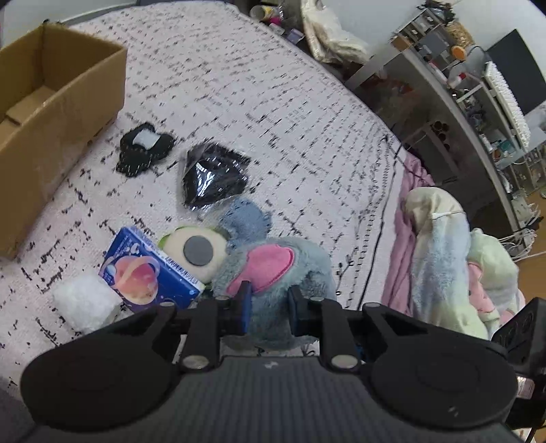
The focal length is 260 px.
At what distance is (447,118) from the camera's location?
764 millimetres

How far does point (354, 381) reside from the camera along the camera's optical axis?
52 mm

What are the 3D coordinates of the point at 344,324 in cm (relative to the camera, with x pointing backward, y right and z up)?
(-8.0, 2.6, -3.3)

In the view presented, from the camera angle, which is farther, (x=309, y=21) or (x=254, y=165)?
(x=309, y=21)

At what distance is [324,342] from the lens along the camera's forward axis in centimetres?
7.1

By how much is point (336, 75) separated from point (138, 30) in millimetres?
631

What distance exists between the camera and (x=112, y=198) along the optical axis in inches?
7.70

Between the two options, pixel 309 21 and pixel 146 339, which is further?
pixel 309 21

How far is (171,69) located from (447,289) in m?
0.501

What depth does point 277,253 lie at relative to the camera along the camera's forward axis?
6.07 inches

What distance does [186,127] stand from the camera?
269 mm

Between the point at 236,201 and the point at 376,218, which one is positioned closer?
the point at 236,201

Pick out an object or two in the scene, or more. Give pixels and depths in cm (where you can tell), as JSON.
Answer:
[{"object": "blue plush toy", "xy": [273, 272], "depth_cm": 14.5}, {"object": "bed", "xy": [273, 102], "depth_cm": 37.2}, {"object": "cardboard box", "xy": [51, 102]}, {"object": "round cream cushion", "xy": [194, 252], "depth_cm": 18.7}, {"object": "blue packet", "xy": [143, 272], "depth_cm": 15.4}]

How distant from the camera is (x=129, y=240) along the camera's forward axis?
0.152 metres

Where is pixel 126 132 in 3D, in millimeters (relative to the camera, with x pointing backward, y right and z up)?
(-222, -150, 99)

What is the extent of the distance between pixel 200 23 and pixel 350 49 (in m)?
0.500

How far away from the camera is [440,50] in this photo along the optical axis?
0.437m

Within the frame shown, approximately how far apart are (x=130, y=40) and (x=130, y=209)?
32.1cm
